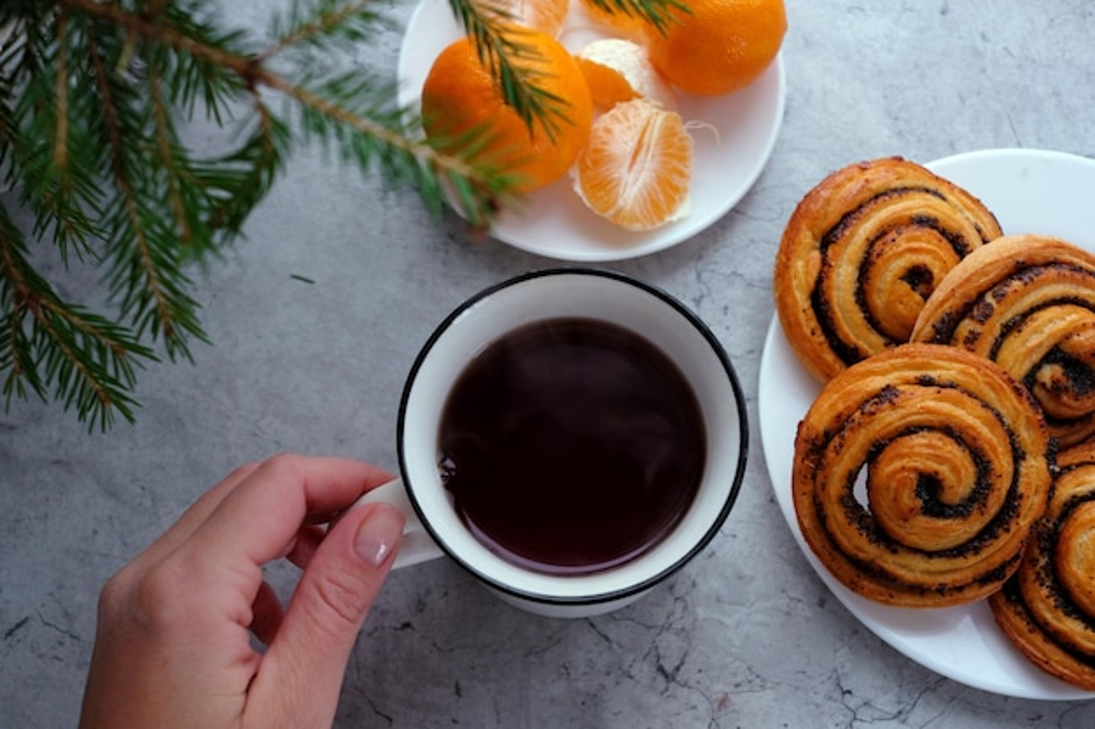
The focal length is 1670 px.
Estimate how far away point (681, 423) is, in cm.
47.3
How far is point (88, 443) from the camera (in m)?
0.557
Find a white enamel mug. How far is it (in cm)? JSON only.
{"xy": [520, 313], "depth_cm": 46.9}
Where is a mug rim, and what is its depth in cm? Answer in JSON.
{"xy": [665, 301], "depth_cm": 45.6}
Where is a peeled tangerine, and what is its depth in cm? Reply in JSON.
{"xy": [637, 166], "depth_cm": 53.2}
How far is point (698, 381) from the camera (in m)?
0.462
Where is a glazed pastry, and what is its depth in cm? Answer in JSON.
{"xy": [922, 474], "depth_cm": 49.1}
